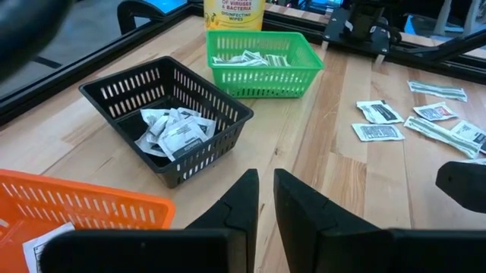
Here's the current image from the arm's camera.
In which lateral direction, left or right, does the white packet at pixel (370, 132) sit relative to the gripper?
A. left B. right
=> B
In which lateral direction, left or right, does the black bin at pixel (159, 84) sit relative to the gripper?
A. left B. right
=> A
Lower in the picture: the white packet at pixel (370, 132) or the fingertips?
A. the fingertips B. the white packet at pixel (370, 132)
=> A
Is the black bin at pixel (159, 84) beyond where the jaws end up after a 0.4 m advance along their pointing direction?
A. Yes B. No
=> B
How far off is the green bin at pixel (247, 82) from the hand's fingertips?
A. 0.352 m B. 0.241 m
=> B
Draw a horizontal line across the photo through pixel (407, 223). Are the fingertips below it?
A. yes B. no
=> B
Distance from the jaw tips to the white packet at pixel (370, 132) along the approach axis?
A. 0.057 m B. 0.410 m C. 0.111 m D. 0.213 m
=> D
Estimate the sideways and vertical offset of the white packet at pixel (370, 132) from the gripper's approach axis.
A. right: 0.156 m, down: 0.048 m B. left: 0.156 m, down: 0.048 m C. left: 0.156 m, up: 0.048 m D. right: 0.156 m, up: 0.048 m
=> A
